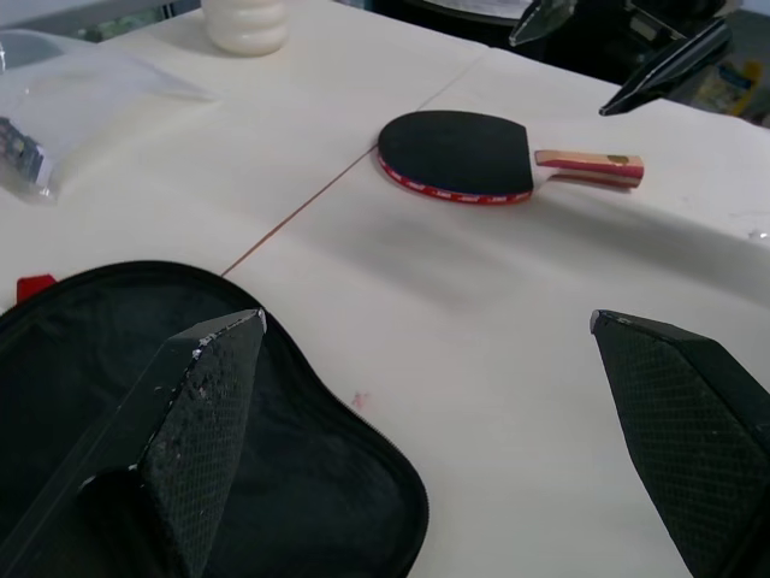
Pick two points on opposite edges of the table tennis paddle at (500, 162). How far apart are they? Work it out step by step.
True size ≈ 24.3 cm
Edges: (377, 145), (639, 182)
Apparent size = sqrt((639 - 377)^2 + (182 - 145)^2) = 265 px
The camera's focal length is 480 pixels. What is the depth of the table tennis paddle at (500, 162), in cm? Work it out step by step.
Distance from the camera = focal length * true size / apparent size = 480 * 24.3 / 265 = 44.0 cm
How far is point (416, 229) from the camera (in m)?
0.371
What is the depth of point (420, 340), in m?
0.295
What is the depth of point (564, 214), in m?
0.405
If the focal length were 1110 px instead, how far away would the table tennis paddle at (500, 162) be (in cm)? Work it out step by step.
Distance from the camera = focal length * true size / apparent size = 1110 * 24.3 / 265 = 101.8 cm
